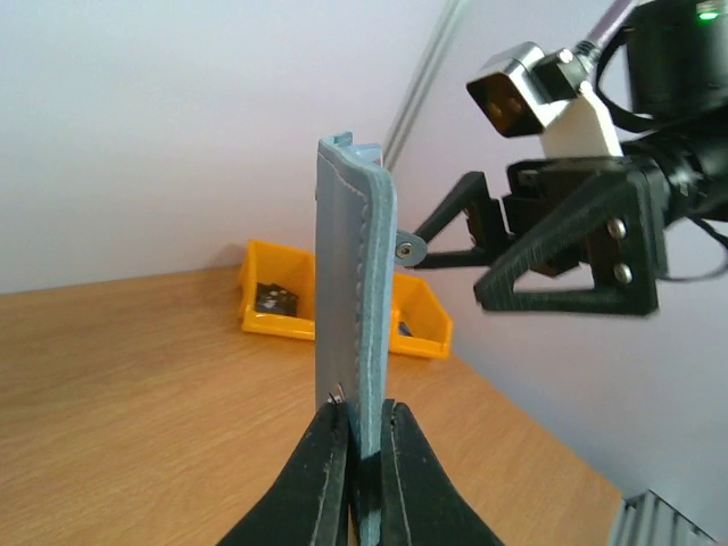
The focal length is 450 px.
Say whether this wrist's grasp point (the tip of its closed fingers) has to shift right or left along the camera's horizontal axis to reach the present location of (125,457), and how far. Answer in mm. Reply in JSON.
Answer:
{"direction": "left", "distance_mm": 233}

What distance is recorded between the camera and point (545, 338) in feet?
2.61

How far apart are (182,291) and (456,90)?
615mm

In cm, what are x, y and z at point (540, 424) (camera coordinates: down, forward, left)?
(28.6, 81.6, -33.3)

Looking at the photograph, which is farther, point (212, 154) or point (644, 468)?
point (644, 468)

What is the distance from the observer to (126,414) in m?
0.48

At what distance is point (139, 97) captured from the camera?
53.0 cm

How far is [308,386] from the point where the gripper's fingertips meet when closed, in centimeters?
54.8

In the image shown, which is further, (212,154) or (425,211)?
(425,211)

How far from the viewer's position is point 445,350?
0.78 meters

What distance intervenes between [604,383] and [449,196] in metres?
0.62

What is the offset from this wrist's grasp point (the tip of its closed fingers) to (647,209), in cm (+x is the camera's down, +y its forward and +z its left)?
(-5.9, 8.9, -11.9)

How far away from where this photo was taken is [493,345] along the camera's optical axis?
85.5 cm

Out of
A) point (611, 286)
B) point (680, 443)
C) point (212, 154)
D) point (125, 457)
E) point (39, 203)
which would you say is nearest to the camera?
point (611, 286)

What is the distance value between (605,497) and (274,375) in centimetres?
53.6

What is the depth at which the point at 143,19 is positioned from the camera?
1.594 ft

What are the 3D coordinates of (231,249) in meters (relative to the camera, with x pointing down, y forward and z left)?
(-0.035, 0.787, 0.228)

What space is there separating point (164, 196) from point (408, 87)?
1.686ft

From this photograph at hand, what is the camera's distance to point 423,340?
0.76 metres

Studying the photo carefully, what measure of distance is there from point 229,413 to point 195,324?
16.3 centimetres

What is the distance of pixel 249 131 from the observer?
0.67m

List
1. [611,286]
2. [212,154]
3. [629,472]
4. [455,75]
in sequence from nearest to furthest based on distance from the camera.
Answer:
[611,286], [212,154], [629,472], [455,75]

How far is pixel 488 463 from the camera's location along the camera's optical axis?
0.63 metres

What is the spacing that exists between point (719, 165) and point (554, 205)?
8.8 cm

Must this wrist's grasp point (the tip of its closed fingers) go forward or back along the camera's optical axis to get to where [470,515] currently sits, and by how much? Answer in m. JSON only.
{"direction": "back", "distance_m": 0.040}

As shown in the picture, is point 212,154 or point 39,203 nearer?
point 39,203

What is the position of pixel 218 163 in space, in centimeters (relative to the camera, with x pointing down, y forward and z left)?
(-15.9, 66.5, 21.2)
